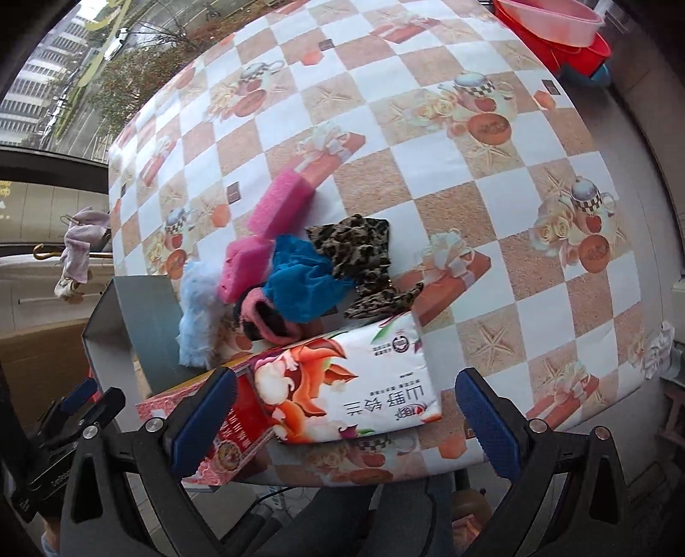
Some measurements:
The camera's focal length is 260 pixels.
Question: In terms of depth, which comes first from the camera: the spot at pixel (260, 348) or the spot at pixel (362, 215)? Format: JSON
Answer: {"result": "spot at pixel (362, 215)"}

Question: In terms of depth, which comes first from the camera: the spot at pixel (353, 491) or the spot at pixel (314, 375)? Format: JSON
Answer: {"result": "spot at pixel (314, 375)"}

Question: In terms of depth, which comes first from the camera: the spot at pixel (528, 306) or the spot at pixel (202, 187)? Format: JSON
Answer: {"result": "spot at pixel (528, 306)"}

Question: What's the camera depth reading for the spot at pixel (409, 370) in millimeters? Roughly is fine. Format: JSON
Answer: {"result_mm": 184}

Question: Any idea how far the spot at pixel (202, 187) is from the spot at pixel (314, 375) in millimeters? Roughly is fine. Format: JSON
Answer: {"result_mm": 281}

